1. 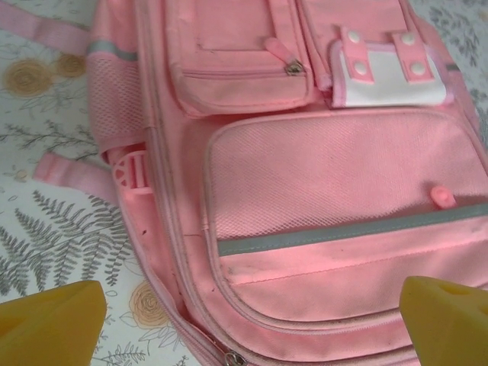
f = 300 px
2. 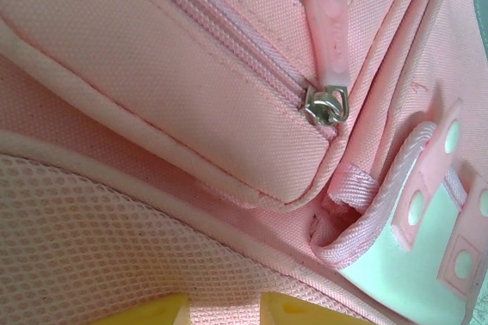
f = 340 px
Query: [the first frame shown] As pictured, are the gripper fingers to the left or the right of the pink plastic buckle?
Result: Right.
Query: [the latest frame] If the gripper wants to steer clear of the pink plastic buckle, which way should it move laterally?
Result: Left.
